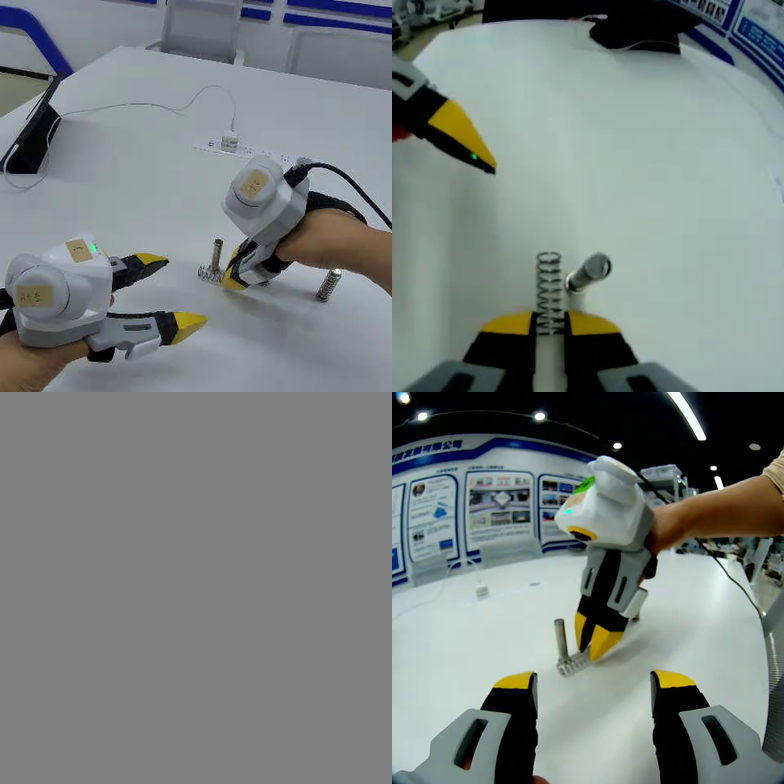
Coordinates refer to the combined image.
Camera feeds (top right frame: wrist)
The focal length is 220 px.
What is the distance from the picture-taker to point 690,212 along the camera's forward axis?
18.3 centimetres

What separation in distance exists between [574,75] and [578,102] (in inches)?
2.55

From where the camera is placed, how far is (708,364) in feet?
0.39

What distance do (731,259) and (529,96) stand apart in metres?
0.27

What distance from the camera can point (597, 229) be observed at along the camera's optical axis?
158 millimetres

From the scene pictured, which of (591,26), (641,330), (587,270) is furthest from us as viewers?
(591,26)

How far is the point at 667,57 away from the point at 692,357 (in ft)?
1.64

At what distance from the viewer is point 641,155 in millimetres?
205

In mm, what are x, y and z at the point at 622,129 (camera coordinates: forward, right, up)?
(218, 37, 69)

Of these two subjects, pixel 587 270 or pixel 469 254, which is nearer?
pixel 587 270

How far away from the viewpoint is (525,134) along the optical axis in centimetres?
19.1

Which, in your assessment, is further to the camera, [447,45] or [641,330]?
[447,45]

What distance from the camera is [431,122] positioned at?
8.7cm

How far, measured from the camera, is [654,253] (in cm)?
15.8

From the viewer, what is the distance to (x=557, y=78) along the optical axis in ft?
0.82

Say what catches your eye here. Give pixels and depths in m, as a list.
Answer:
- spring (548, 287): 0.130 m
- pin (587, 272): 0.086 m

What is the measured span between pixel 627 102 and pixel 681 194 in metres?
0.13

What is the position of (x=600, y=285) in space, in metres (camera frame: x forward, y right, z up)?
(0.138, 0.010, -0.060)
